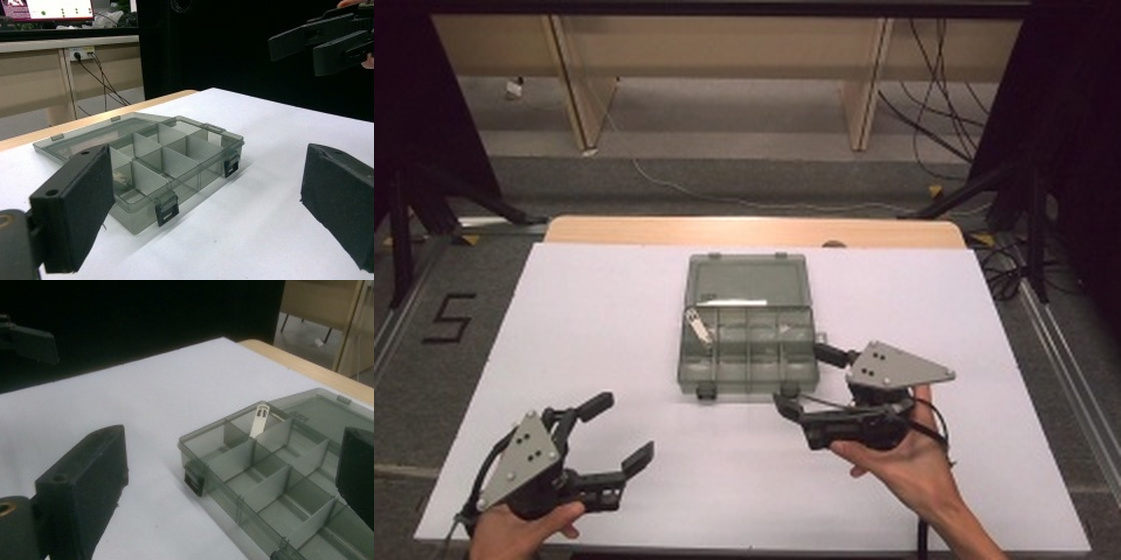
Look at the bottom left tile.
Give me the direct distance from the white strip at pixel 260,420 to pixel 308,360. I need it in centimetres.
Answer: Measured in 3D, the distance from the white strip at pixel 260,420 to pixel 308,360 is 197.3 cm.
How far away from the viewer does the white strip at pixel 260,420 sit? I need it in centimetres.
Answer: The white strip at pixel 260,420 has a depth from the camera of 33.4 cm.
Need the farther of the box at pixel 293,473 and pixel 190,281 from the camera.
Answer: Given the box at pixel 293,473 and pixel 190,281, the farther one from the lens is pixel 190,281.
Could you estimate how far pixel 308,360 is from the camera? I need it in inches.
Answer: In this image, the depth of pixel 308,360 is roughly 81.1 in.
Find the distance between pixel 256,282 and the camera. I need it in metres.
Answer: From the lens, pixel 256,282 is about 0.951 m away.
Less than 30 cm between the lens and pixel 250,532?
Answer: yes
